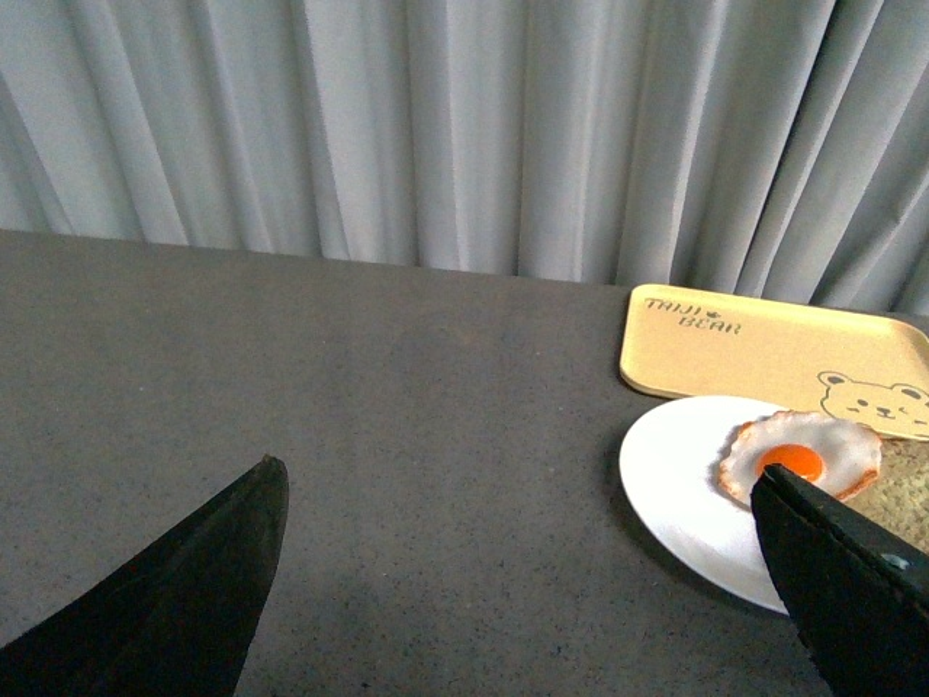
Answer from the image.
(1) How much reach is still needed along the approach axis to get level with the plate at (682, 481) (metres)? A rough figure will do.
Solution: 0.25 meters along the approach axis.
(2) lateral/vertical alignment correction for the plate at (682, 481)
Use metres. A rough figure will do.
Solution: You'd go 0.16 meters right and 0.23 meters down.
